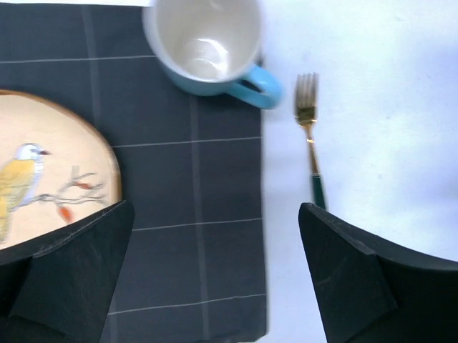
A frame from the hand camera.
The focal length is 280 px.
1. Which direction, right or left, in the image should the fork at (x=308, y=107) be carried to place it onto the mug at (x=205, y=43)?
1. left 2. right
1
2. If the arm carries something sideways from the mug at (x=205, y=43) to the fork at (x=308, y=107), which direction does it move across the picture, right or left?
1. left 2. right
2
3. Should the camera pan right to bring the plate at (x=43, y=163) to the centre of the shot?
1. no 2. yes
1
